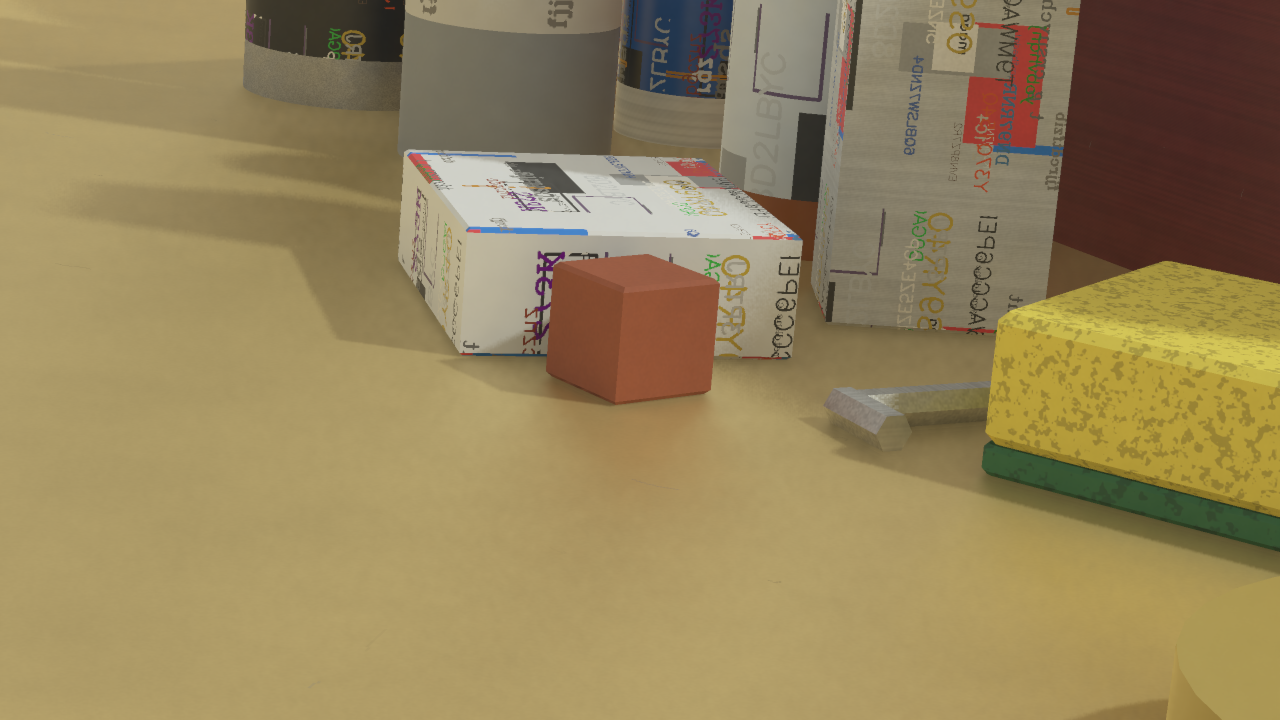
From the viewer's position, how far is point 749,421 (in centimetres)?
57.0

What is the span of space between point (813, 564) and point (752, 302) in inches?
5.25

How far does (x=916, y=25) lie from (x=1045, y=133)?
0.04 metres

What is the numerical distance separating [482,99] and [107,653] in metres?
0.37

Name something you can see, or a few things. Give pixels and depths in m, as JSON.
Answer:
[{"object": "block", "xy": [632, 328], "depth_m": 0.571}]

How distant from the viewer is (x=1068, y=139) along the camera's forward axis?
0.75 m

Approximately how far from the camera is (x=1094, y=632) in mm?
466

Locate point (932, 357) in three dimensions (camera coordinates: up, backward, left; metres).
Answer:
(0.001, -0.631, -0.064)

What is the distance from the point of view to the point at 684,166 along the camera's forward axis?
2.220 feet

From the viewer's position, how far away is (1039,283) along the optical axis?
0.65m

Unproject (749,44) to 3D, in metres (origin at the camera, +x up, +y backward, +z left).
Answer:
(0.078, -0.710, -0.027)

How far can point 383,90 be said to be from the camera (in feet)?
2.84

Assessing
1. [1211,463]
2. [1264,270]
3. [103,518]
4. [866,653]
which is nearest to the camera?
[866,653]

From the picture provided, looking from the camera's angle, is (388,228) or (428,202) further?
(388,228)

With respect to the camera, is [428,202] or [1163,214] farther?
[1163,214]

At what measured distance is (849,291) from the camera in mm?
650

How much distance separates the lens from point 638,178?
2.161 ft

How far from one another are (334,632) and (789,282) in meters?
0.20
